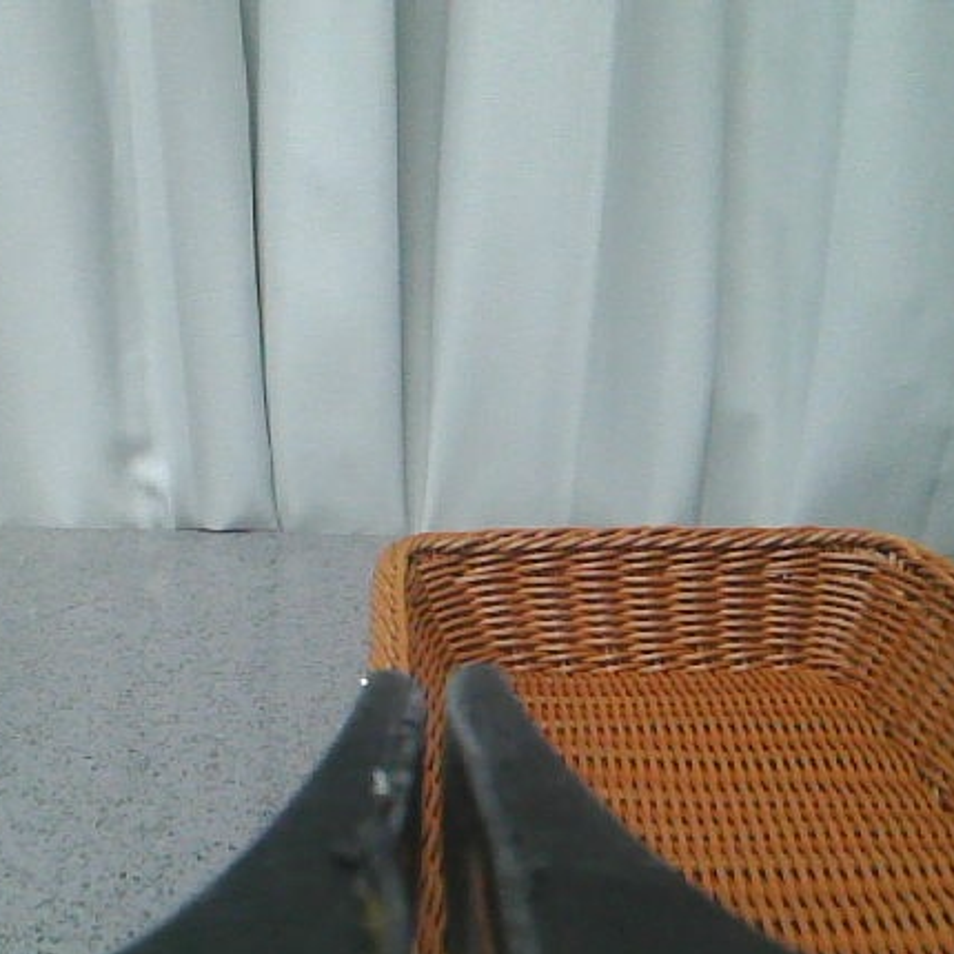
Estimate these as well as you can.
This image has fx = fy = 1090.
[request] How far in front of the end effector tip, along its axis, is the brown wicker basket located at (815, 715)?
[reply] Estimated 11.5 inches.
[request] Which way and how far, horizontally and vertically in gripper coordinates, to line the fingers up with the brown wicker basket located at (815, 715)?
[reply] Aligning the claw with the brown wicker basket located at (815, 715) in the end effector's frame takes 6.4 inches right and 6.8 inches down.
